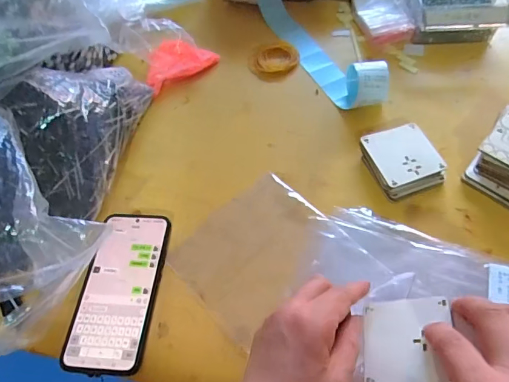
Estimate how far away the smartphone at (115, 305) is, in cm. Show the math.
Opposite edges: (133, 214), (96, 376)
Physical span parallel to the image plane ~ 17.1 cm
Span in pixels = sqrt((133 - 96)**2 + (376 - 214)**2) = 166 px
Focal length ~ 420 px
Depth = focal length * physical span / span in pixels = 420 * 17.1 / 166 = 43.3 cm
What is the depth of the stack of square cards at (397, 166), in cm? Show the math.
Opposite edges: (370, 171), (435, 147)
Physical span parallel to the image plane ~ 8.2 cm
Span in pixels = sqrt((435 - 370)**2 + (171 - 147)**2) = 69 px
Depth = focal length * physical span / span in pixels = 420 * 8.2 / 69 = 49.9 cm
